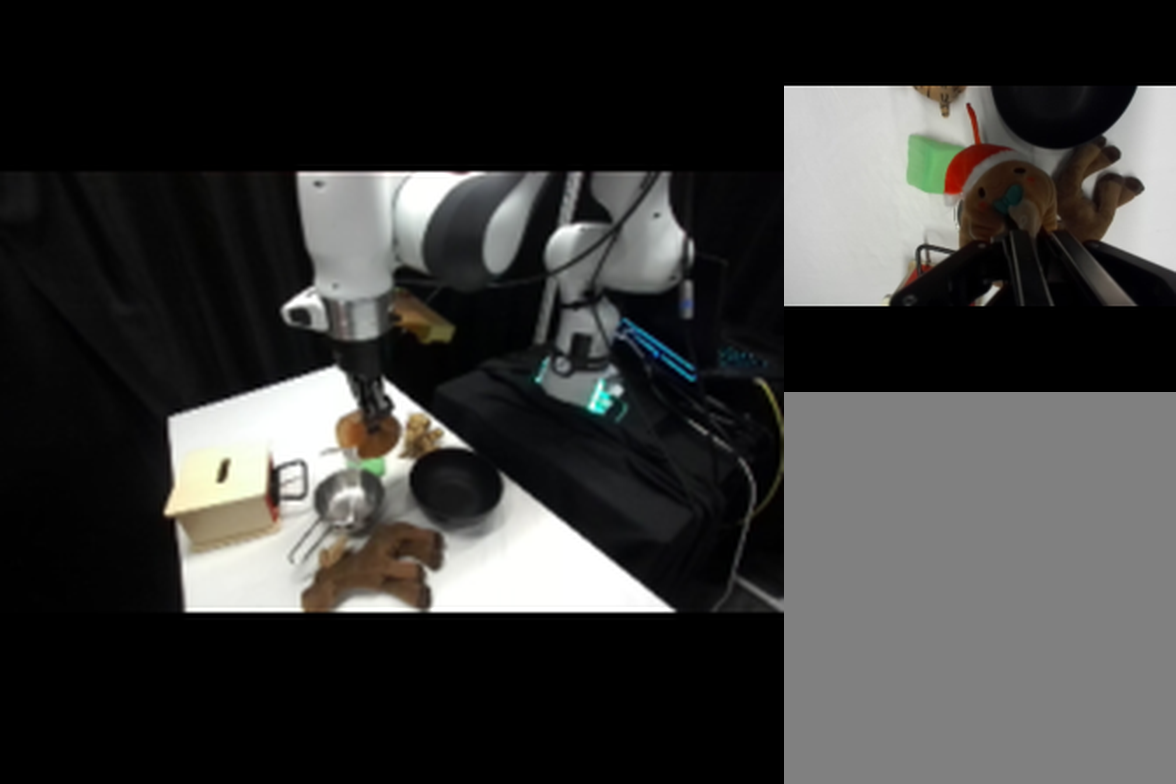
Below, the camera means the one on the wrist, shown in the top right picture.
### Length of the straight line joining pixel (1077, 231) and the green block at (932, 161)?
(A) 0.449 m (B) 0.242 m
(B)

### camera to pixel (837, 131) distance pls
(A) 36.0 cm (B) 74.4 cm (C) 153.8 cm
(A)

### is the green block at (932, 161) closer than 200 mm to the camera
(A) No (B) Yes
(A)

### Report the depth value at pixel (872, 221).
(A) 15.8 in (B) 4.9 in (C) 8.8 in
(A)

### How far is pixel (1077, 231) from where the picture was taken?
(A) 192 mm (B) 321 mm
(B)

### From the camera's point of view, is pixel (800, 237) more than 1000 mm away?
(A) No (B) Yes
(A)

